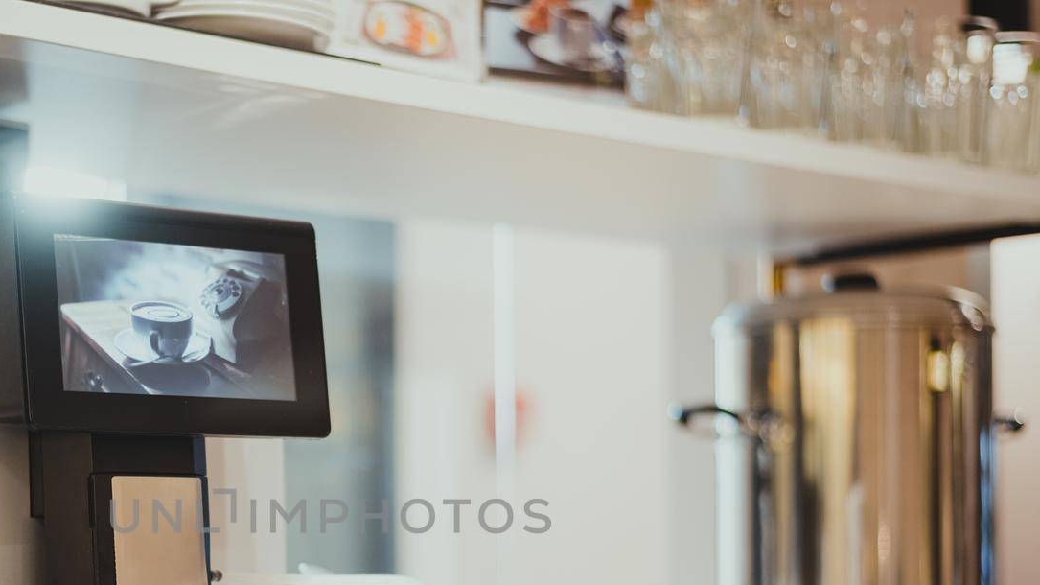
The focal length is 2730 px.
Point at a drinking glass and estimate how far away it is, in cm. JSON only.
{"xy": [956, 89], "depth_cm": 213.4}
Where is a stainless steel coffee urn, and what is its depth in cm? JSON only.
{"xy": [864, 565], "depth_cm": 212.5}
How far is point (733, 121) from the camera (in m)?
1.996
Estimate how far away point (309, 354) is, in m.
1.586
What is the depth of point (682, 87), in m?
1.981
